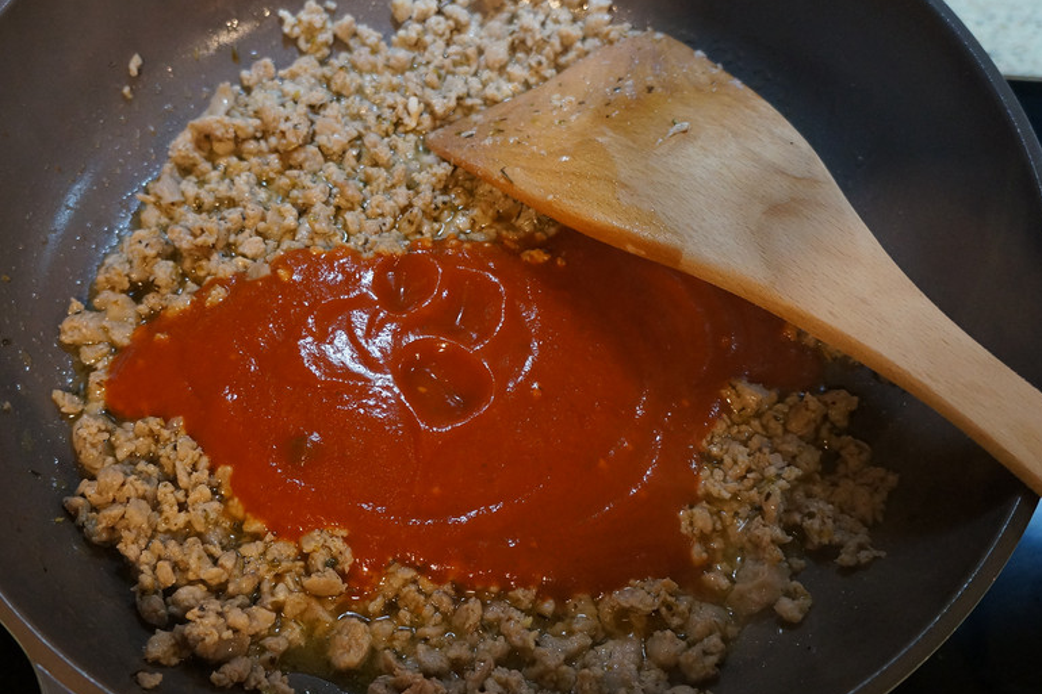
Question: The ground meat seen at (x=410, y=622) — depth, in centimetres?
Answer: 24.5 cm

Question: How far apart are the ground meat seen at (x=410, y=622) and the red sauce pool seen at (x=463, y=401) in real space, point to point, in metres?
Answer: 0.051 m

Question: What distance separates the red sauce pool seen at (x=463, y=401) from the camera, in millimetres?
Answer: 261 mm

